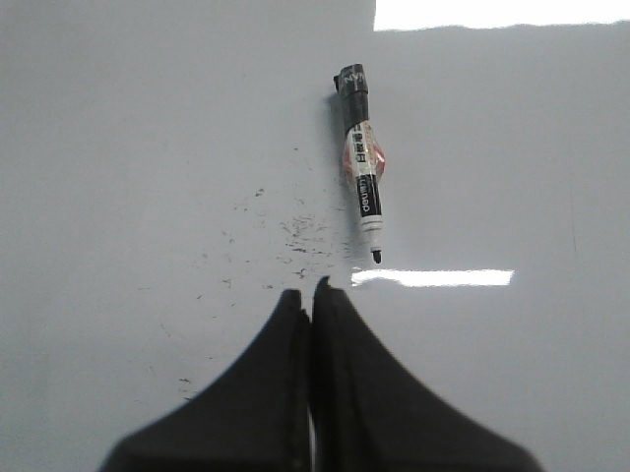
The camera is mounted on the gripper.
Checking: how far is the marker at (363, 162) from my camera right now?
0.320 m.
distance the marker at (363, 162) and the spot at pixel (513, 114)
0.125 m.
Compute the depth of the spot at pixel (514, 367) in camera coordinates.
0.322 m.
Estimate the distance from the camera to the spot at pixel (338, 299).
0.114 m.
